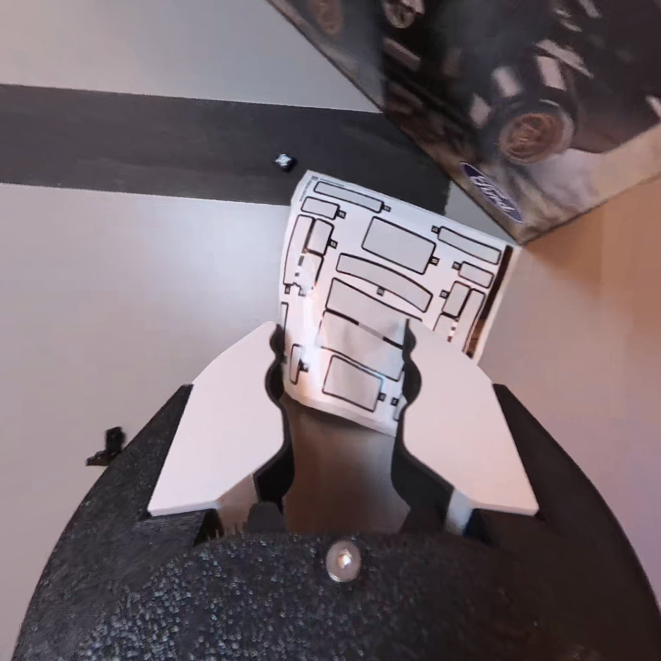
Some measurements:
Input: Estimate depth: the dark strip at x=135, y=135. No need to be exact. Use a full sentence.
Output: From the lens, the dark strip at x=135, y=135 is about 16 centimeters away.
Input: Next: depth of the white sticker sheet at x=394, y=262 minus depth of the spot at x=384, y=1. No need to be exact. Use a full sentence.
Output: In this image, the white sticker sheet at x=394, y=262 is behind the spot at x=384, y=1 by roughly 4 centimeters.
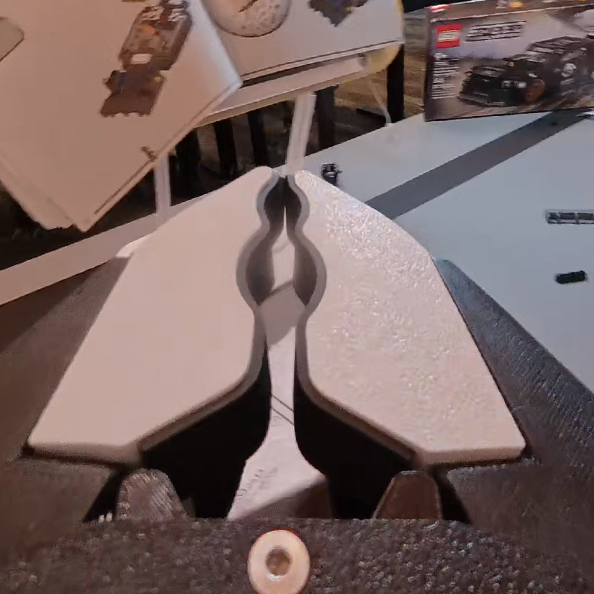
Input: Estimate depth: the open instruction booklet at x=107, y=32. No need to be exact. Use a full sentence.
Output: From the lens, the open instruction booklet at x=107, y=32 is about 28 centimeters away.
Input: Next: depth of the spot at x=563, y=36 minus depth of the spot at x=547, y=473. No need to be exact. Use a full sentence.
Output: In this image, the spot at x=563, y=36 is behind the spot at x=547, y=473 by roughly 54 centimeters.
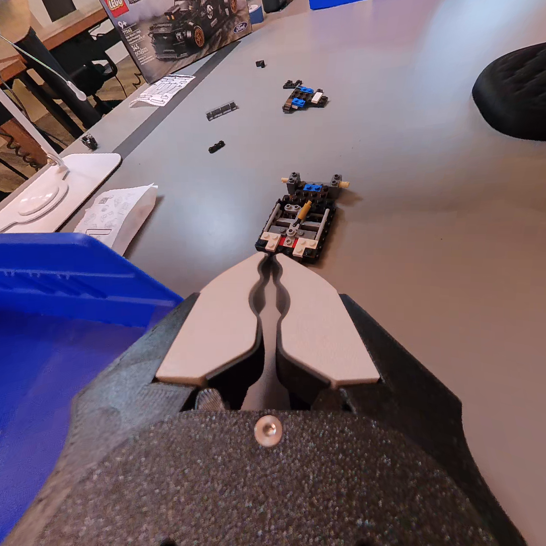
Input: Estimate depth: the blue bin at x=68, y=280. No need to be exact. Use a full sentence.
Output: From the lens, the blue bin at x=68, y=280 is about 14 centimeters away.
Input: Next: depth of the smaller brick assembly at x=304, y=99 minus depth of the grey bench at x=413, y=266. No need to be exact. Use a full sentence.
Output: In this image, the smaller brick assembly at x=304, y=99 is behind the grey bench at x=413, y=266 by roughly 14 centimeters.
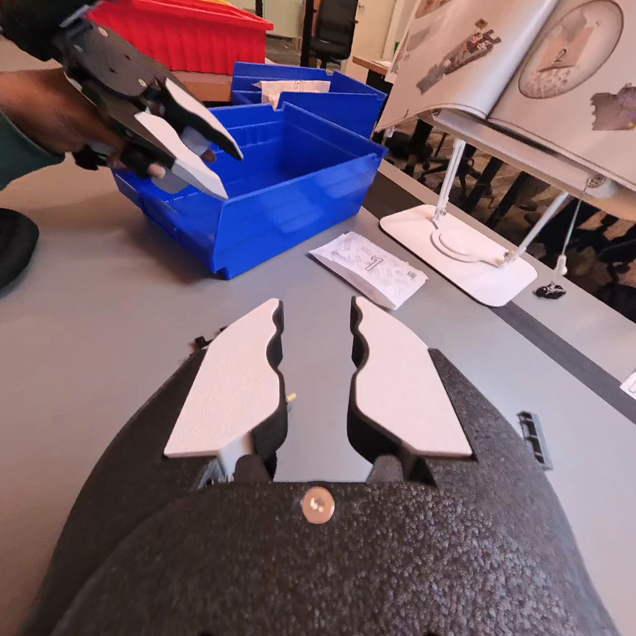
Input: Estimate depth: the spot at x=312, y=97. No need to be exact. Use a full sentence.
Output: From the lens, the spot at x=312, y=97 is about 53 centimeters away.
